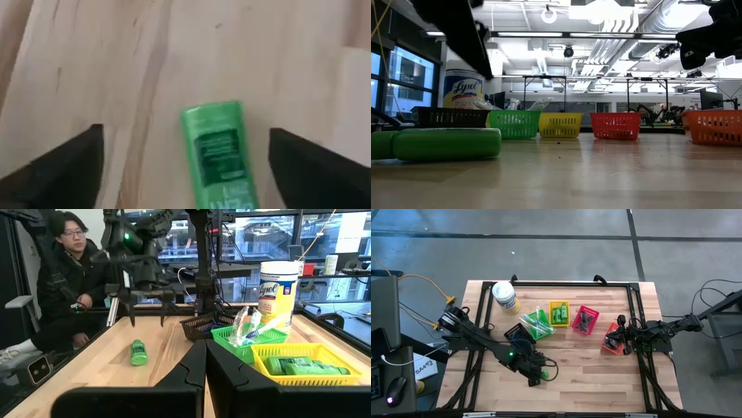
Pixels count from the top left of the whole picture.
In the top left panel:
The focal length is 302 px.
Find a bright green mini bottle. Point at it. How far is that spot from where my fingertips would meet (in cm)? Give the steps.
Where the fingertips would meet: at (185, 146), depth ≈ 11.0 cm
Bright green mini bottle: at (221, 176), depth ≈ 17.7 cm
Forward = object depth − fingertip depth = 17.7 − 11.0 = 6.7 cm
Right of the fingertips ≈ 2.7 cm
Down from the fingertips ≈ 3.0 cm
Straight-line distance = √(forward² + right² + down²) = √(6.7² + 2.7² + 3.0²) = 7.8 cm
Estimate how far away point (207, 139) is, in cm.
18.2
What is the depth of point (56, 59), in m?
0.213
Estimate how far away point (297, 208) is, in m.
0.090
